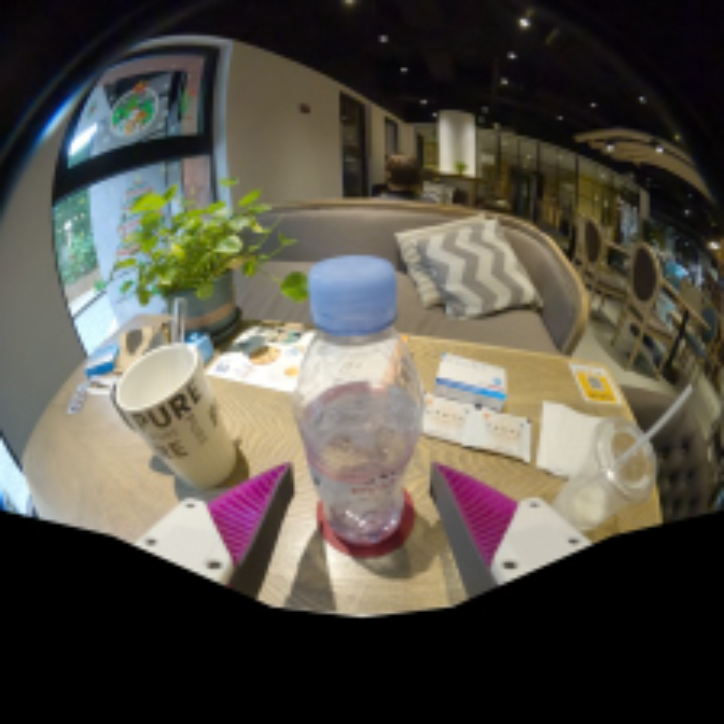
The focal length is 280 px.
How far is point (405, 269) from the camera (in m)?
1.265
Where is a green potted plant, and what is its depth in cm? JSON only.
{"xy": [195, 256], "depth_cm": 35.3}
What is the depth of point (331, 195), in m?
2.816
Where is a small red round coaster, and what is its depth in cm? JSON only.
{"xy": [389, 544], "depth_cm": 20.6}
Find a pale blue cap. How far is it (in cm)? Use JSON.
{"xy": [347, 295], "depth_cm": 9.1}
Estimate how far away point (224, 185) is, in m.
0.405
